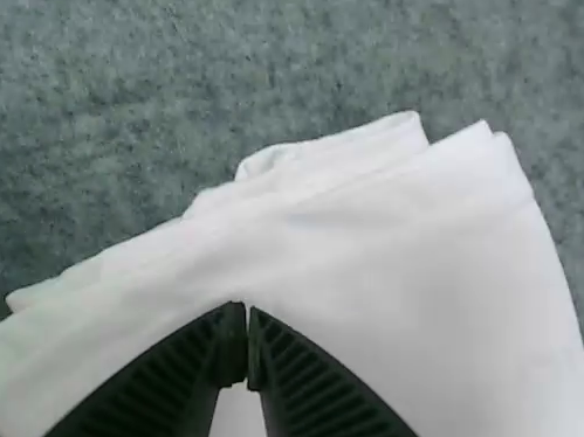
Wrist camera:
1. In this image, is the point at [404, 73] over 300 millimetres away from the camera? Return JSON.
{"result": false}
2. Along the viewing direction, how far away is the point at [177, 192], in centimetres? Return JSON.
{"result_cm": 14.8}
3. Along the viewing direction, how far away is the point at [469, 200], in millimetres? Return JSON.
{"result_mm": 155}
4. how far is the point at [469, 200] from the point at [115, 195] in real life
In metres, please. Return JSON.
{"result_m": 0.101}
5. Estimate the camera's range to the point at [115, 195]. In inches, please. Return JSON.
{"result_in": 5.7}
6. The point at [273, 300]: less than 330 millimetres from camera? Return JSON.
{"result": true}
